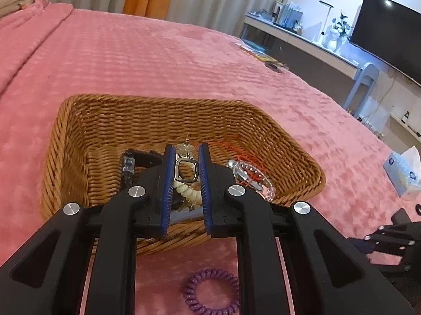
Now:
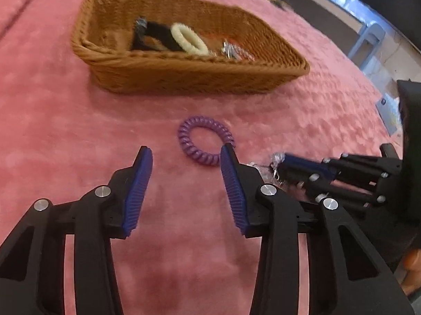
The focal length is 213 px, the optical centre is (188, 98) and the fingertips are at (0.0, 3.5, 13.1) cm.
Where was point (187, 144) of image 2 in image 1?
[195, 307]
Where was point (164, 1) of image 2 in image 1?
[155, 106]
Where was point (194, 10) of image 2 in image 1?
[190, 113]
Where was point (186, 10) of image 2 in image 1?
[182, 114]
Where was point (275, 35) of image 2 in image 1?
[284, 137]
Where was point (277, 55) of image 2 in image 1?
[287, 162]
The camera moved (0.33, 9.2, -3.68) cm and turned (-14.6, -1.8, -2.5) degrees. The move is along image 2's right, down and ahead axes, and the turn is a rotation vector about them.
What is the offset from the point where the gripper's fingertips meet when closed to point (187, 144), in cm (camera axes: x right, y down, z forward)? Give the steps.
Same point in image 1: (195, 307)
Lens distortion: too large to triangulate
Depth by eye ≈ 17.9 cm
Right of the camera ≈ 0.0 cm
Down from the camera ≈ 4.0 cm
Offset = (right, down, depth) - fingertips = (0.0, 4.0, 17.9) - (0.0, 3.5, 13.1) = (0.0, 0.5, 4.8) cm
Between the fingers? no
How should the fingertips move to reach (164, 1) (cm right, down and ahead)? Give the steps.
Same point in image 1: (155, 106)
Lens distortion: too large to triangulate
Depth by eye ≈ 30.4 cm
Right of the camera ≈ -3.7 cm
Down from the camera ≈ -15.1 cm
Offset = (right, down, depth) - fingertips = (-3.7, -15.1, 30.4) - (0.0, 3.5, 13.1) = (-3.7, -18.6, 17.3) cm
Between the fingers? no
